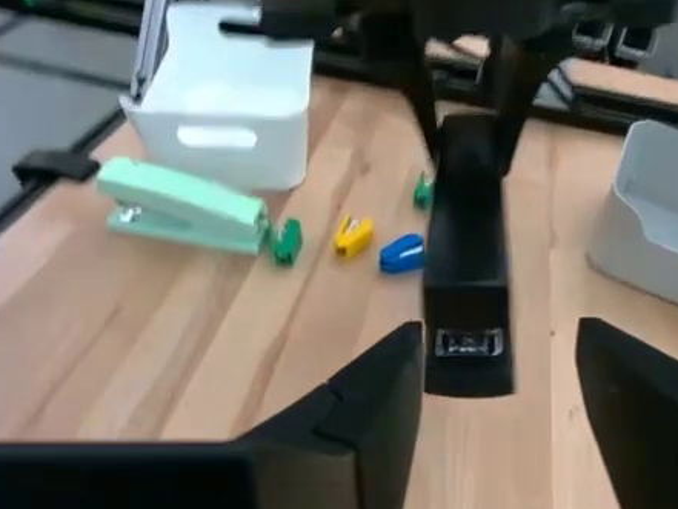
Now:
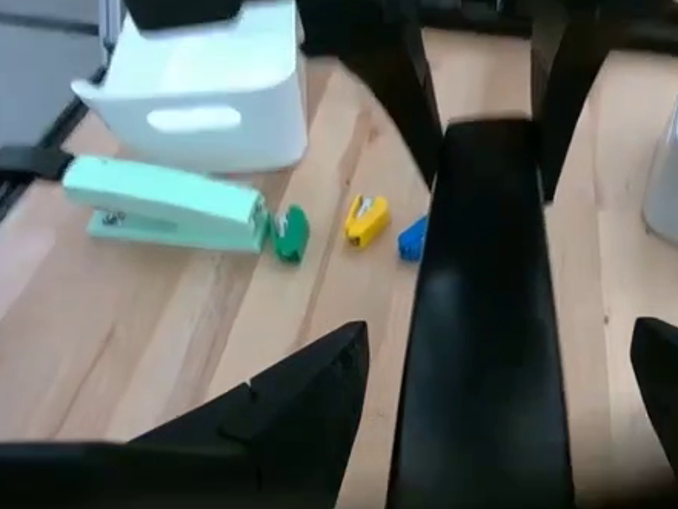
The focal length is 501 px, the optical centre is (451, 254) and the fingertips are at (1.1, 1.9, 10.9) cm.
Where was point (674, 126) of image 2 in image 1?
[614, 182]
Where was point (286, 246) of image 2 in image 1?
[283, 249]
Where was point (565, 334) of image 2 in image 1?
[517, 342]
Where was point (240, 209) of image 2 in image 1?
[248, 214]
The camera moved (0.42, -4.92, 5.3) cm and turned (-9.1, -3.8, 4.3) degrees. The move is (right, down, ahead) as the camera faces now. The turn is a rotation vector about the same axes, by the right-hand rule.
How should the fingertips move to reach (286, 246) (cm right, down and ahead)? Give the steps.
Match in image 1: (283, 249)
Lens distortion: small
Without the rotation = (283, 249) rotated by (9.1, 3.8, -4.3) degrees = (315, 181)
Disparity in y = 181 - 246 = -65 px
Pixels from centre = 181 - 254 = -73 px
Depth = (focal length * move down - pixels from centre * move ahead) / disparity = (501 * (-4.92) - (-73) * 5.3) / (-65) = (-2464.92 - (-386.9)) / (-65) = -2078.02 / (-65) = 32.0 cm
Right of the camera = (x - centre x) * depth / focal length = (286 - 451) * 32.0 / 501 = -10.5 cm
Down from the camera = (y - centre y) * depth / focal length = (246 - 254) * 32.0 / 501 = -0.5 cm
From the fingertips = (right, down, depth) - fingertips = (-10.5, -0.5, 32.0) - (1.1, 1.9, 10.9) = (-11.6, -2.4, 21.1) cm
If I closed now, would that point be between the fingertips? no
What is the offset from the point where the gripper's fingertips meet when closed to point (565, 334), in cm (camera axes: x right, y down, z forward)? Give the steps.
Match in image 1: (517, 342)
Lens distortion: small
Without the rotation = (517, 342) rotated by (9.1, 3.8, -4.3) degrees = (553, 256)
Disparity in y = 256 - 334 = -78 px
Pixels from centre = 256 - 254 = 2 px
Depth = (focal length * move down - pixels from centre * move ahead) / disparity = (501 * (-4.92) - 2 * 5.3) / (-78) = (-2464.92 - 10.6) / (-78) = -2475.52 / (-78) = 31.7 cm
Right of the camera = (x - centre x) * depth / focal length = (565 - 451) * 31.7 / 501 = 7.2 cm
Down from the camera = (y - centre y) * depth / focal length = (334 - 254) * 31.7 / 501 = 5.1 cm
From the fingertips = (right, down, depth) - fingertips = (7.2, 5.1, 31.7) - (1.1, 1.9, 10.9) = (6.1, 3.2, 20.8) cm
If I closed now, would that point be between the fingertips? no
